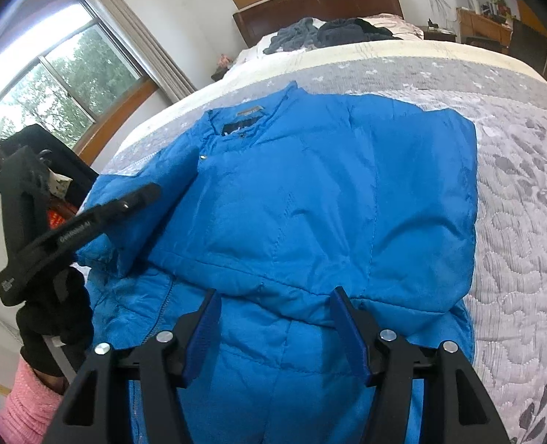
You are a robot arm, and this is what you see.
Along the camera's viewing axis, the spot at column 326, row 260 is 5.1 inches out.
Measured in 3D, the distance from the spot at column 234, row 245 to the spot at column 220, row 190 is 2.4 inches.
The spot at column 326, row 260 and the spot at column 421, row 310 sit about 2.5 inches from each other.
From the viewpoint, the spot at column 220, row 190 is farther than the spot at column 234, row 245 by approximately 1.5 inches.
From the lens, the spot at column 358, row 207 is about 5.4 inches away.
Along the camera's viewing axis, the spot at column 421, row 310 is 3.3 inches out.
